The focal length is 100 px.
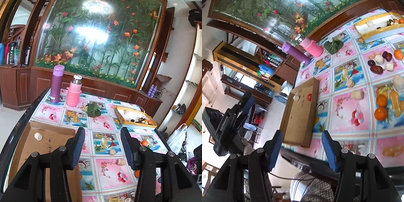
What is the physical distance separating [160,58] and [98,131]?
1.77m

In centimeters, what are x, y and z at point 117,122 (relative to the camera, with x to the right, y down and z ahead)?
(10.4, 13.4, 59.8)

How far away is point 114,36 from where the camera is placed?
124.6cm

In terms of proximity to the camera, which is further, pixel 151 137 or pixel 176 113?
pixel 176 113

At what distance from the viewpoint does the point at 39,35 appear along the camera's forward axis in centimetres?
97.3

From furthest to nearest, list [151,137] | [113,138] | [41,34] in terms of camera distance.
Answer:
[41,34] → [151,137] → [113,138]

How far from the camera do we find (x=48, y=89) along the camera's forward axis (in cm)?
66.4

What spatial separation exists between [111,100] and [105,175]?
0.61 m

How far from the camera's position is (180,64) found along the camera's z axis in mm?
1338

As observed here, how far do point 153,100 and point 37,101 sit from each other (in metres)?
1.77

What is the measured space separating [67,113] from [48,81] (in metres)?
1.05

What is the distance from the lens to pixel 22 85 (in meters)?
1.14

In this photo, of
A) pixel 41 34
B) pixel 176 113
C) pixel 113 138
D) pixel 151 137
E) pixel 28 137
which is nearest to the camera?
pixel 28 137

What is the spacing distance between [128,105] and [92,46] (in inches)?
40.35

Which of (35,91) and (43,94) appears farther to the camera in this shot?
(35,91)

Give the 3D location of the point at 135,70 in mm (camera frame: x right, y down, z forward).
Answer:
(613, -543, 1594)

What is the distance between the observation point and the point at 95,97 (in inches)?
29.97

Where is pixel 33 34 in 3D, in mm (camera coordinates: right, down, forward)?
(-1082, -1073, 1003)

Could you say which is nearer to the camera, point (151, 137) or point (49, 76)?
point (151, 137)

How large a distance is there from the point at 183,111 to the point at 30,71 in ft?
7.95

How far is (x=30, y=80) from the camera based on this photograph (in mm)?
1217

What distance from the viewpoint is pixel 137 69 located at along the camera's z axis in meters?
1.58

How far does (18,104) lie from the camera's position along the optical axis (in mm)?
1209
